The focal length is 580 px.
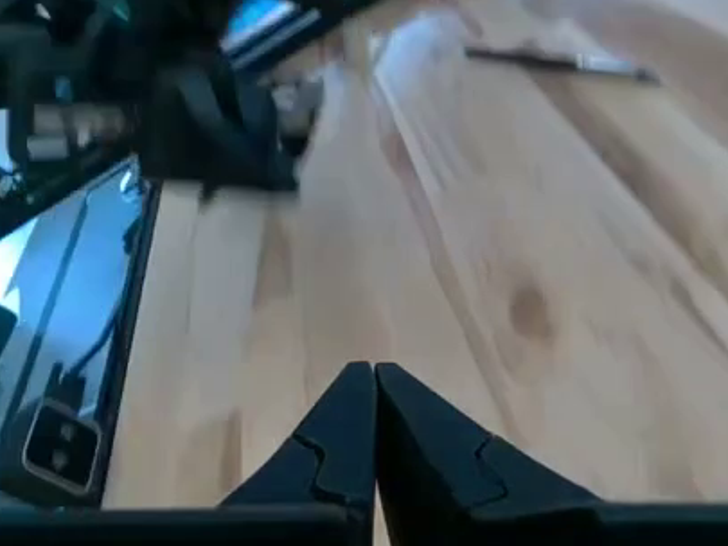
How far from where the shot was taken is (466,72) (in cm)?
42.3

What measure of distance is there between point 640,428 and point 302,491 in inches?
7.29

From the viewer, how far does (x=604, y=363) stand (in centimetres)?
23.1

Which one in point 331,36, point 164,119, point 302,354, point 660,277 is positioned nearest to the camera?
point 660,277

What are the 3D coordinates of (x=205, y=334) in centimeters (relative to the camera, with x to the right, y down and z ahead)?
(-10.1, 4.0, 36.5)

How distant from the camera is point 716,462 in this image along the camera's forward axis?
7.57 inches

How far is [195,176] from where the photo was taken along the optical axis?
0.288 meters

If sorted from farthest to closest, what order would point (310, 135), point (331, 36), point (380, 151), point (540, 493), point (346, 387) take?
point (331, 36), point (380, 151), point (310, 135), point (346, 387), point (540, 493)

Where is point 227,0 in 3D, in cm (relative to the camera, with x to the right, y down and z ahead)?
(-7.2, -14.3, 30.3)

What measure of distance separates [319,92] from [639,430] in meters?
0.269

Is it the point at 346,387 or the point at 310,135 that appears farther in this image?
the point at 310,135

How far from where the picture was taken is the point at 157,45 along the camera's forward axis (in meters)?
0.294

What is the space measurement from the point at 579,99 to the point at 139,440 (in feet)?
1.058

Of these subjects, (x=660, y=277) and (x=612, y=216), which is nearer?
(x=660, y=277)

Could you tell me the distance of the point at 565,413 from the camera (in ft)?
0.741

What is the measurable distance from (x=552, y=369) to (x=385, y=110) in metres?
0.267

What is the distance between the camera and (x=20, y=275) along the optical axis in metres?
2.707

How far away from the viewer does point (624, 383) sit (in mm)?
223

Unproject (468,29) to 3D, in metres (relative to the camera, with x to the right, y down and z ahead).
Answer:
(0.080, -0.190, 0.464)

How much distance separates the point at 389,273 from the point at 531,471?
0.257 m

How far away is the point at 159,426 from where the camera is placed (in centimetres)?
32.9

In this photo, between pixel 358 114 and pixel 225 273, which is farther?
pixel 358 114

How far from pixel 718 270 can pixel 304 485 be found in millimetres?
228
